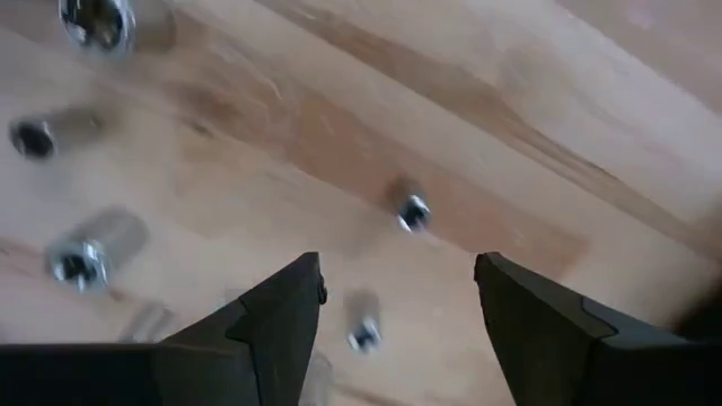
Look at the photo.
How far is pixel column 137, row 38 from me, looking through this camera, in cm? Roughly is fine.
around 12 centimeters

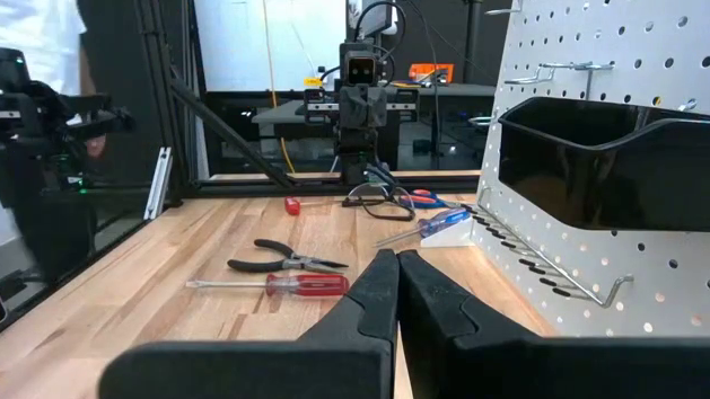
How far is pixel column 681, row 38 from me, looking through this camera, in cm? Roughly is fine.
around 23 centimeters

